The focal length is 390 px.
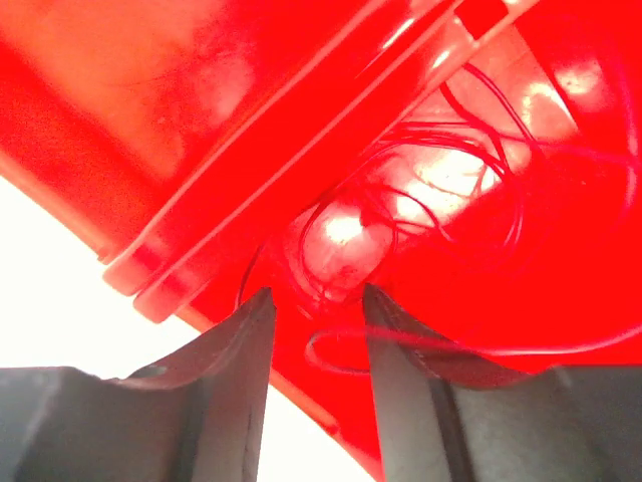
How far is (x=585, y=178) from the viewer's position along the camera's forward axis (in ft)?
0.513

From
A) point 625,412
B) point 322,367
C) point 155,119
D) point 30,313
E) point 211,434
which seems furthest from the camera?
point 30,313

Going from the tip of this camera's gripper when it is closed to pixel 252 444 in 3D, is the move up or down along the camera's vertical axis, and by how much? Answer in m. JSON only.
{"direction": "down", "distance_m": 0.040}

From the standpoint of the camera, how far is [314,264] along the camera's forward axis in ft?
0.589

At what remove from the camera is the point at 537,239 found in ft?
0.555

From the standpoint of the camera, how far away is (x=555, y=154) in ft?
0.501

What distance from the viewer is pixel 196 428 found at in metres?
0.064

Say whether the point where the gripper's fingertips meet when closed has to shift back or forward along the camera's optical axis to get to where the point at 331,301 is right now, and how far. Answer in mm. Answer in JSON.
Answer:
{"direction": "forward", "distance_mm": 39}

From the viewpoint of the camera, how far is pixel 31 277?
7.80 inches

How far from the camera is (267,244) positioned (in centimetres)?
17.7

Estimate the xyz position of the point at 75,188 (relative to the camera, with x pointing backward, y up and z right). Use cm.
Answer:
(-13.5, 2.0, -8.6)

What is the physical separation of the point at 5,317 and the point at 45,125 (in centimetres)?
13.4

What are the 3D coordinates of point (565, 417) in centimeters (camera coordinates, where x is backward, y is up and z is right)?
(-3.7, -1.6, 2.3)

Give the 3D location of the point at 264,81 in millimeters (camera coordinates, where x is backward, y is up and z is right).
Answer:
(-145, 61, -22)

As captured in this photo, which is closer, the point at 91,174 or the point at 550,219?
the point at 91,174

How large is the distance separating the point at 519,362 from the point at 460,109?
0.116m

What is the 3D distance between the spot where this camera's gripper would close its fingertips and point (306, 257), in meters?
0.032

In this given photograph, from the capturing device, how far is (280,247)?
0.178m

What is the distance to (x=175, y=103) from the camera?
0.151 meters

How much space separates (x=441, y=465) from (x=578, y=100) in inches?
5.49

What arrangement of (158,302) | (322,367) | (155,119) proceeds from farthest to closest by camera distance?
(322,367) > (155,119) > (158,302)

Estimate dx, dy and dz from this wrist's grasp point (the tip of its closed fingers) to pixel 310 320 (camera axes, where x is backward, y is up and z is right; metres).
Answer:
(-0.043, -0.019, -0.004)

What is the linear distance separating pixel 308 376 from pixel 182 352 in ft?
0.325

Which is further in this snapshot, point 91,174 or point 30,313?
point 30,313

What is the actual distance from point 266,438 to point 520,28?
0.251 metres

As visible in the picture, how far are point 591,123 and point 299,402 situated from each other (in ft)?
0.529

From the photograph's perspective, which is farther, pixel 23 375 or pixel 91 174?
pixel 91 174
